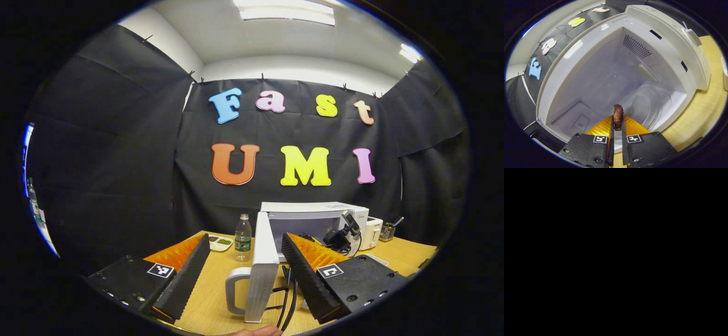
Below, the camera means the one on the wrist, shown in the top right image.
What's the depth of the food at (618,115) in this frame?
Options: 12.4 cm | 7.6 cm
12.4 cm
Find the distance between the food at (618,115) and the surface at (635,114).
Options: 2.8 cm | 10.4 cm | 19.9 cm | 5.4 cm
10.4 cm
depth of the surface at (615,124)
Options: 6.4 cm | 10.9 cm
10.9 cm
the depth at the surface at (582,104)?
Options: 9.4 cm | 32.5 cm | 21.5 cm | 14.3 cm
32.5 cm
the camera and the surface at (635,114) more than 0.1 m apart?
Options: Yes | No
Yes
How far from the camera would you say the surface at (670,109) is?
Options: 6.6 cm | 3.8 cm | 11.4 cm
11.4 cm
